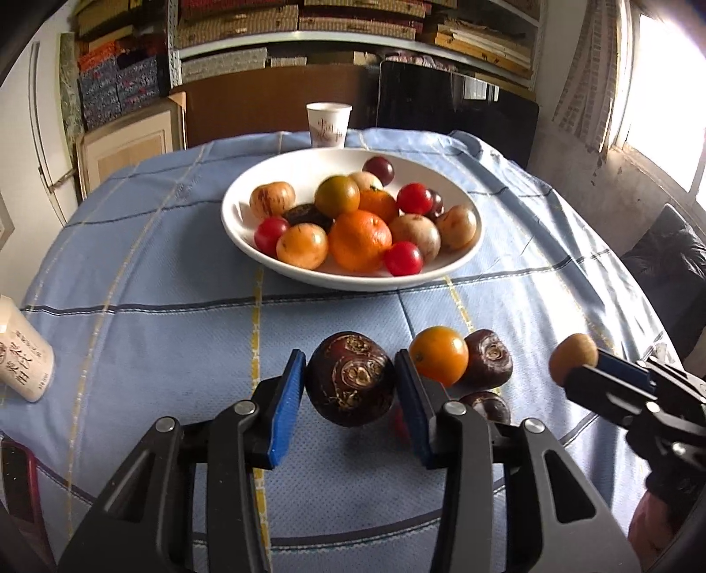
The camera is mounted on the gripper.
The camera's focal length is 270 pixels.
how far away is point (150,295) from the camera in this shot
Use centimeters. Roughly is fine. Around 19 centimeters
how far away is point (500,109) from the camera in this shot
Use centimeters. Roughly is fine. Around 103 centimeters
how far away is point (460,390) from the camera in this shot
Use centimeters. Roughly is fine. Around 16 centimeters
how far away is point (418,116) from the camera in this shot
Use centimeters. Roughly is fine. Around 103 centimeters
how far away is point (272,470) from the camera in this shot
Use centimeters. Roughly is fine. Around 12 centimeters
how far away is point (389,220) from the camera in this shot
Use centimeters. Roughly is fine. Around 22 centimeters
